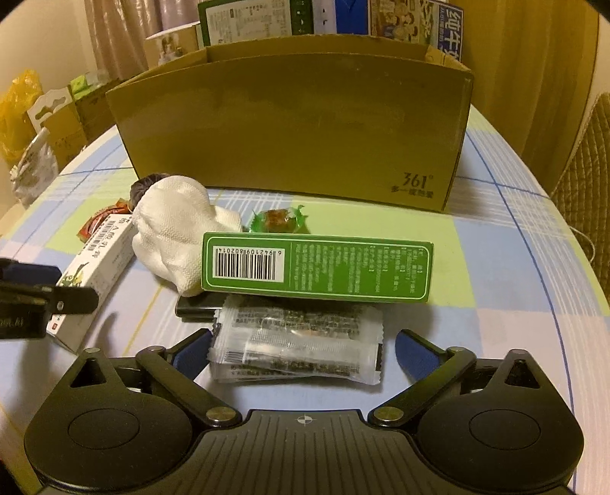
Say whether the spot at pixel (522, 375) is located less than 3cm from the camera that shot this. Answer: No.
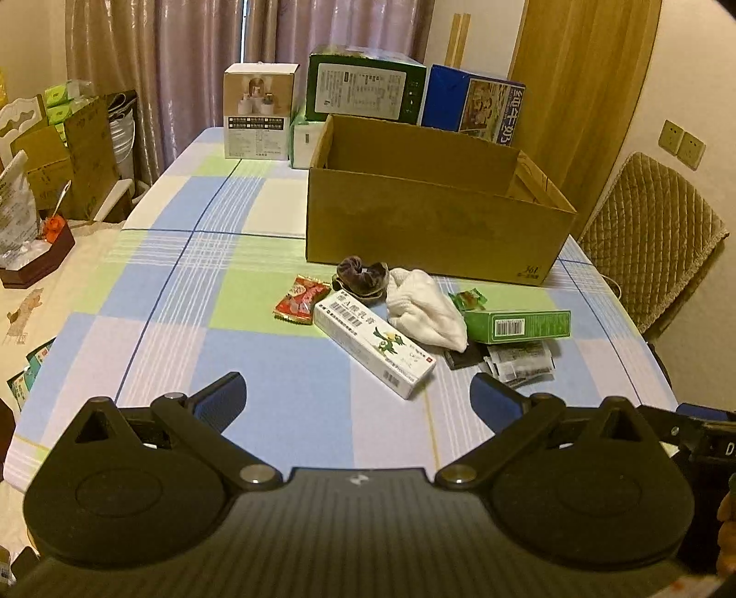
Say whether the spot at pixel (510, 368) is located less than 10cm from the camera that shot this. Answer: No.
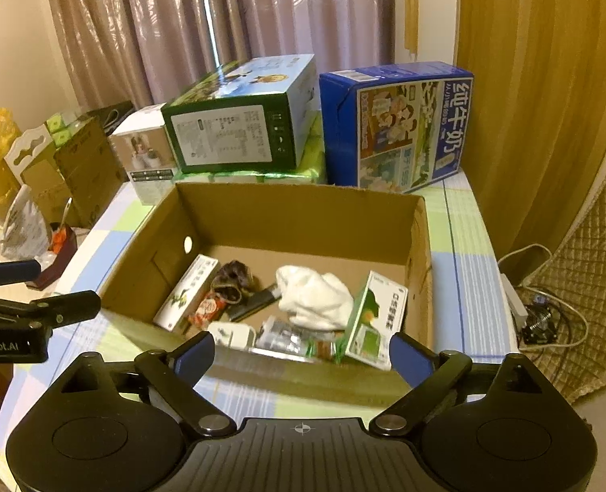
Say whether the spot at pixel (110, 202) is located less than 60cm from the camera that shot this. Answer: No.
